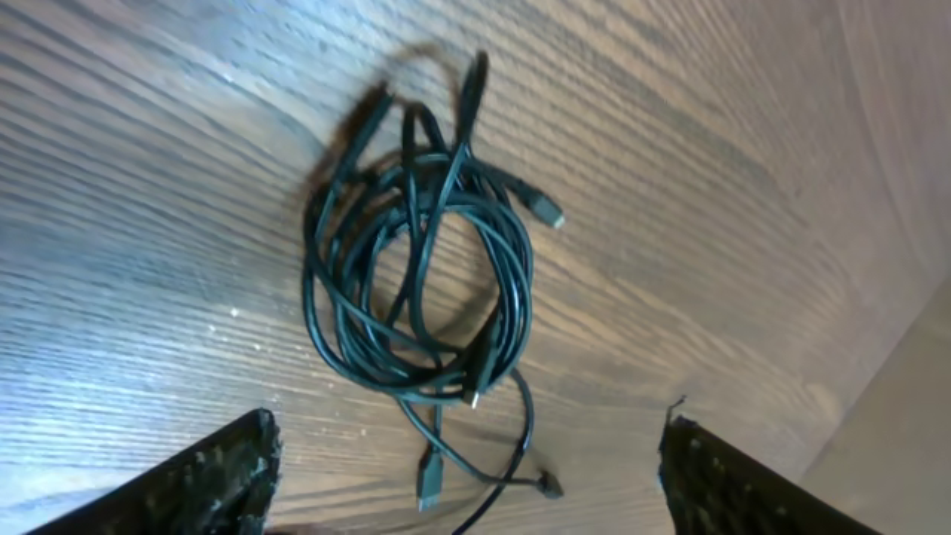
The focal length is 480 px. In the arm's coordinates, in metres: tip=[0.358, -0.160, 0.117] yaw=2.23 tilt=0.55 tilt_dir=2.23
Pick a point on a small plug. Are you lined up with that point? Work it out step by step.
Small plug: at (431, 462)
Going straight down, the gripper lands at: (311, 235)
Gap right in the picture ≈ 0.048 m
Gap up in the picture ≈ -0.152 m
Picture right, in the arm's axes = (cos(yaw), sin(yaw)) = (cos(2.23), sin(2.23)) = (-0.612, 0.790)
Picture up, in the arm's axes = (-sin(yaw), cos(yaw)) = (-0.790, -0.612)
Move = gap right × picture right + gap up × picture up = 0.048 × (-0.612, 0.790) + (-0.152) × (-0.790, -0.612) = (0.091, 0.131) m
Target = tip + move = (0.358, -0.160) + (0.091, 0.131) = (0.449, -0.029) m
Length of the move = √(0.091² + 0.131²) = 0.160 m
Lined up (within 0.02 m)? 0.160 ≥ 0.02, so no
